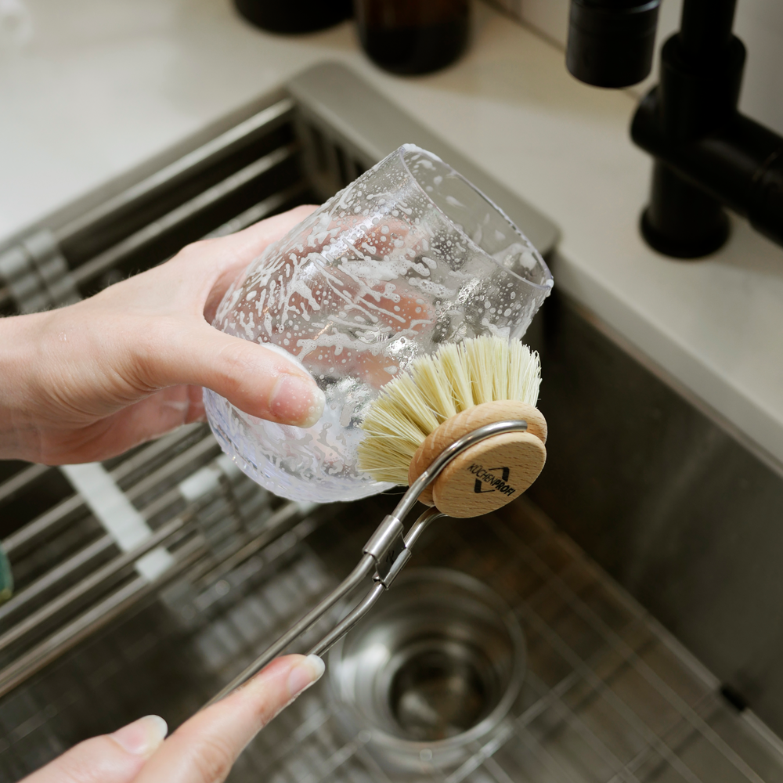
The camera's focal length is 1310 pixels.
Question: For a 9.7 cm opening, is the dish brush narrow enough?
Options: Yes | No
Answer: Yes

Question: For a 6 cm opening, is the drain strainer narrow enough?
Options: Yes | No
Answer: No

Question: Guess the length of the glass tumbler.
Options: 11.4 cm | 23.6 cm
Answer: 11.4 cm

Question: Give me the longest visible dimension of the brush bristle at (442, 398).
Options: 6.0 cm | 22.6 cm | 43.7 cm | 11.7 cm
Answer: 6.0 cm

